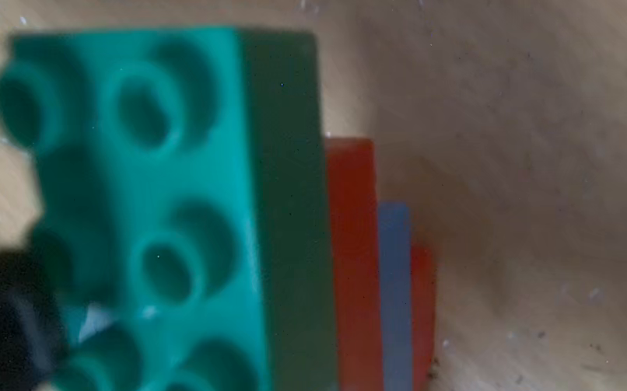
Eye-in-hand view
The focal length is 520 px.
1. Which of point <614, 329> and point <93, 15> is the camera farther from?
point <93, 15>
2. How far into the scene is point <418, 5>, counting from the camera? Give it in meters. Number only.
0.140
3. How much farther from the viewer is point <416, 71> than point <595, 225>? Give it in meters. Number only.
0.022
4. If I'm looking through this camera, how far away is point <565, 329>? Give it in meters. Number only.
0.121
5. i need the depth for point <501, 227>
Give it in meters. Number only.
0.129
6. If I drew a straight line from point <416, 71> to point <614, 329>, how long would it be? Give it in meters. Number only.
0.081
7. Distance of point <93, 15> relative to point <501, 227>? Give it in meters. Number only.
0.147
